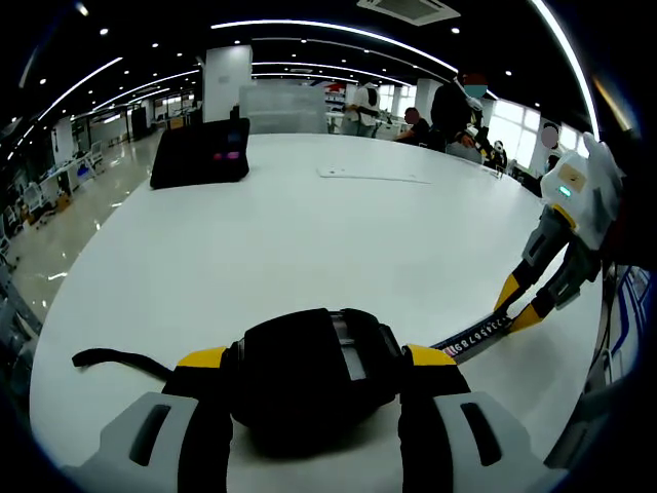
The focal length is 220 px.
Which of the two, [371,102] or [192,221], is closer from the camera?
[192,221]

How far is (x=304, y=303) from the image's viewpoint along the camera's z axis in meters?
0.191

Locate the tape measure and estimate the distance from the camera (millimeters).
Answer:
(309, 394), 64 millimeters

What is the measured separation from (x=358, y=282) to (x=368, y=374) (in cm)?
15.1

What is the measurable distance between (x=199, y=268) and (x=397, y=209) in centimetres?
32.1

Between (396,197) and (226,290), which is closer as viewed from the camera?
(226,290)

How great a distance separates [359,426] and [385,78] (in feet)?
24.738

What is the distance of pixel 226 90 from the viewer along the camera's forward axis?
3655mm

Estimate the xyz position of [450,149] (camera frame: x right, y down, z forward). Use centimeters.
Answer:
(86.0, -68.0, 117.2)

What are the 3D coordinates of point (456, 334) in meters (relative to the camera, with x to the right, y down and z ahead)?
(0.129, 0.082, 0.171)

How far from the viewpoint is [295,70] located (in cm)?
479.3

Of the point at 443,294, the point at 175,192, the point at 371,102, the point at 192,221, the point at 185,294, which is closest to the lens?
the point at 185,294

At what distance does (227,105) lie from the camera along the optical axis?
152.22 inches

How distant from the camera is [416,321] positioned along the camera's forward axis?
183 millimetres

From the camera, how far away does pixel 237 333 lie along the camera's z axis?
159 mm

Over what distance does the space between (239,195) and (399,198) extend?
30.3 centimetres

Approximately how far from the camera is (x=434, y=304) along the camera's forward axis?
0.656 ft

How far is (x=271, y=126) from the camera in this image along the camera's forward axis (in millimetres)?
967
